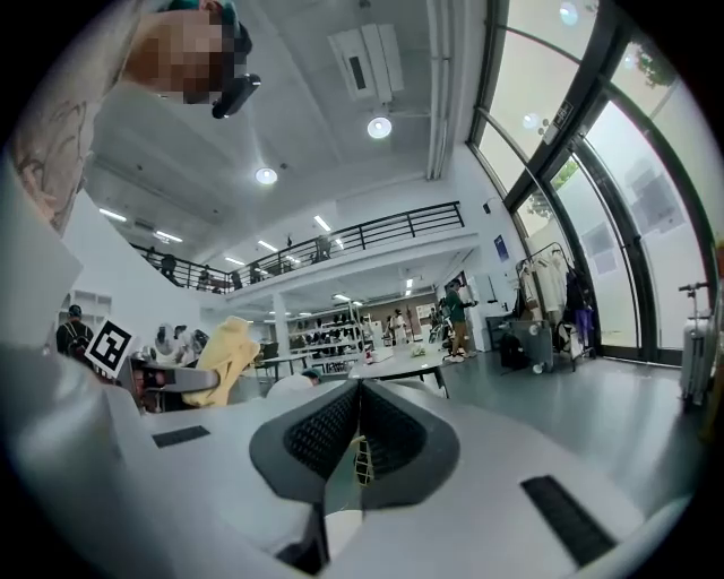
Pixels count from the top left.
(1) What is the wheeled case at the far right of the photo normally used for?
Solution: It is normally used for carrying clothes and belongings when travelling.
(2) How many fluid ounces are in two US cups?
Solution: 16 fluid ounces
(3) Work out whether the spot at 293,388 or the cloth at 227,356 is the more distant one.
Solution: The spot at 293,388.
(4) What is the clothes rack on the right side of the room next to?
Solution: The clothes rack is next to the tall glass doors.
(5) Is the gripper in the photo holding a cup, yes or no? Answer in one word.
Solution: No
